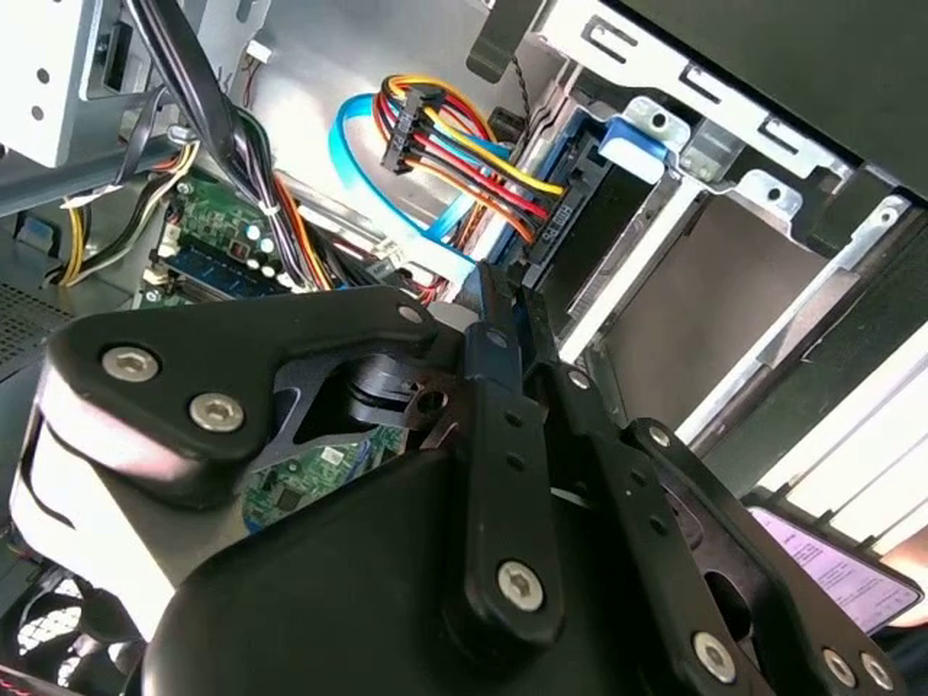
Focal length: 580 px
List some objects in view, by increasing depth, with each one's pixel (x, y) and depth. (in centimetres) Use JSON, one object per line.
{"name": "multicolored power cable", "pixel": [447, 147], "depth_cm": 15.7}
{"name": "black cable bundle", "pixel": [238, 144], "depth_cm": 23.1}
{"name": "green circuit board", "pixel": [213, 215], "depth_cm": 31.2}
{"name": "black computer fan", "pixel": [70, 632], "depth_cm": 31.4}
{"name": "green circuit board", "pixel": [273, 493], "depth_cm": 40.2}

